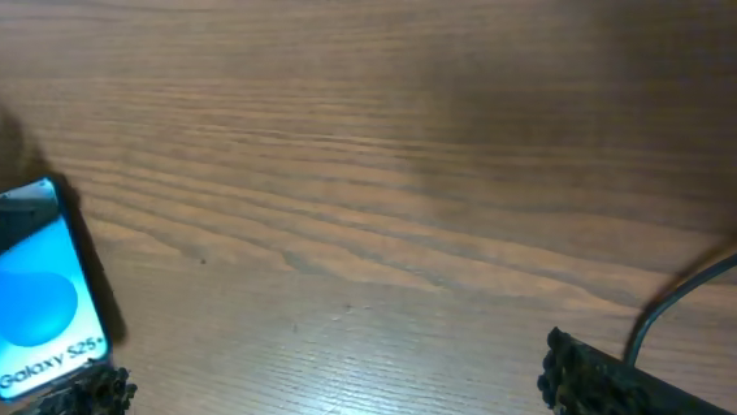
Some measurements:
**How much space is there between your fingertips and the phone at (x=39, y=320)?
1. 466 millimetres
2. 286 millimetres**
2. 286 millimetres

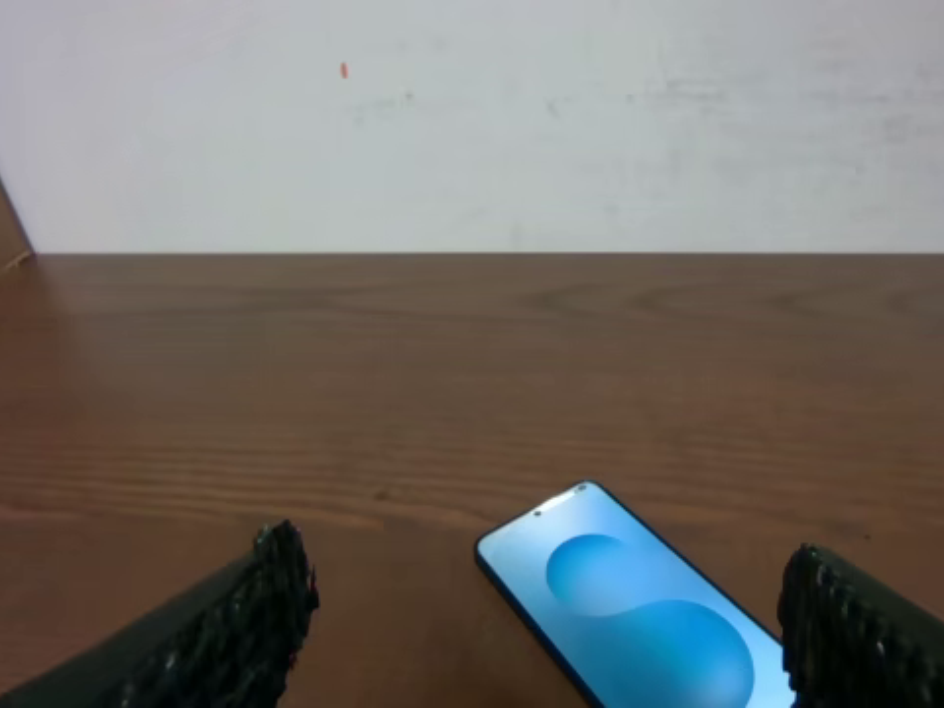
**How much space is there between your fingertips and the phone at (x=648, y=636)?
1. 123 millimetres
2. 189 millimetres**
2. 189 millimetres

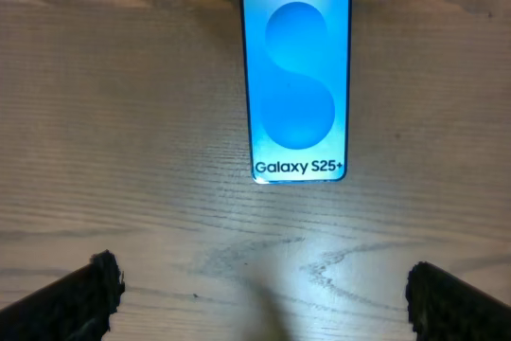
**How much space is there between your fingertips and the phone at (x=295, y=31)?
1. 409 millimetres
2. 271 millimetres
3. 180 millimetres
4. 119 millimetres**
3. 180 millimetres

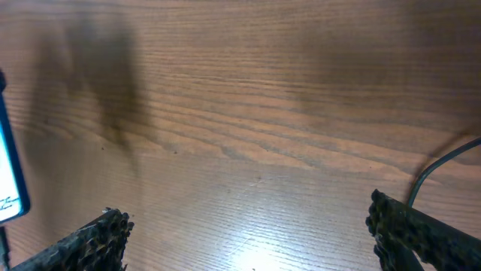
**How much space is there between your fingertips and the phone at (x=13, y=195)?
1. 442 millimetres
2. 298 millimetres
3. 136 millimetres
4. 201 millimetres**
4. 201 millimetres

